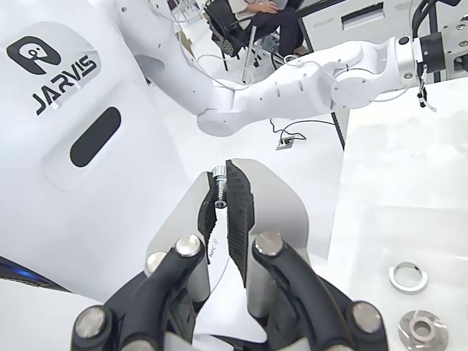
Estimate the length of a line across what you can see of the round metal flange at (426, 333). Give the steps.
Actual size ≈ 5.6 cm
Edge pixels: (399, 333), (447, 333)
Size in the image = 447 − 399 = 48 px
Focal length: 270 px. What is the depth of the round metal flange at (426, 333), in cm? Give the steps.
Distance = focal length × actual size ÷ size in the image = 270 × 5.6 ÷ 48 = 31.5 cm
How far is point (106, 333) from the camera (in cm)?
6.7
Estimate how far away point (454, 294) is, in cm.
34.0
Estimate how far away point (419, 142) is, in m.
0.511
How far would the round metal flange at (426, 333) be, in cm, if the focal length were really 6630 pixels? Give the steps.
Distance = focal length × actual size ÷ size in the image = 6630 × 5.6 ÷ 48 = 773.5 cm
